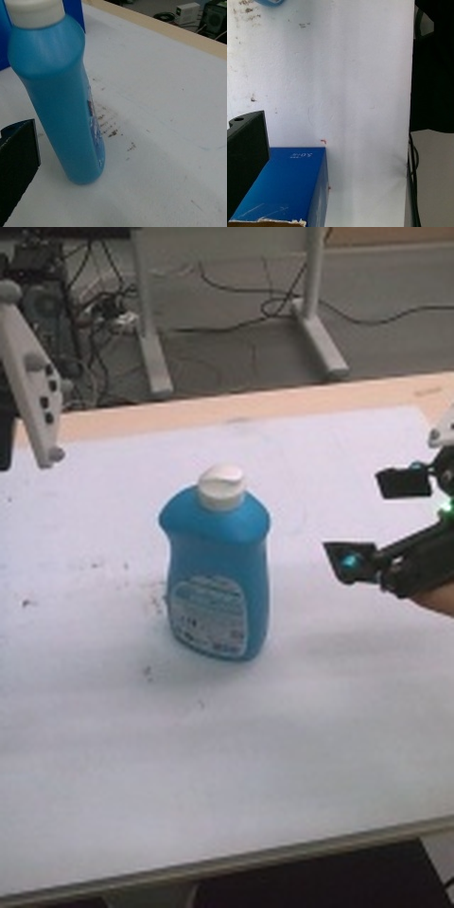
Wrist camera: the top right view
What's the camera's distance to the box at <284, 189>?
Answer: I'd say 25.5 cm.
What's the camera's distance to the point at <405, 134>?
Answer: I'd say 34.9 cm.
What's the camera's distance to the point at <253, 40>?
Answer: I'd say 31.5 cm.
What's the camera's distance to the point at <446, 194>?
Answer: I'd say 107.3 cm.
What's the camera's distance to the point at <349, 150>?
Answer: I'd say 36.2 cm.
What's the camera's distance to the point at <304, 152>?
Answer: I'd say 34.2 cm.
